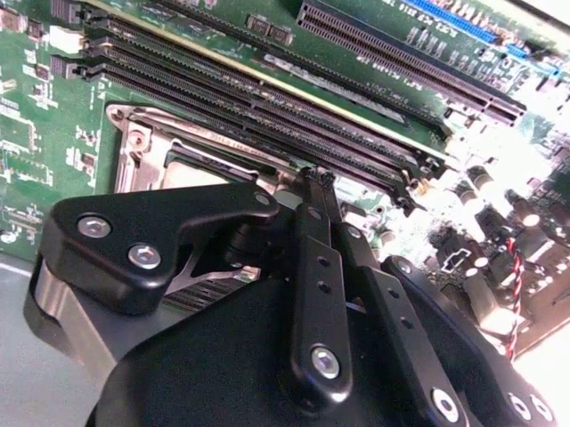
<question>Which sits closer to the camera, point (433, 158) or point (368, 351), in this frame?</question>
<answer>point (368, 351)</answer>
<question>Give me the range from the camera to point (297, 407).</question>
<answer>around 6.0 centimeters</answer>
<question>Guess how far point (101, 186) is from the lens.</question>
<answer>around 17.6 centimeters</answer>
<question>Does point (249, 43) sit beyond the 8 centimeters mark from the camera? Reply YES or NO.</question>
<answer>YES</answer>
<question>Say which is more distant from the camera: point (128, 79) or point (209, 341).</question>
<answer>point (128, 79)</answer>
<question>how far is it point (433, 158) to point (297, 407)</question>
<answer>around 10.8 centimeters</answer>
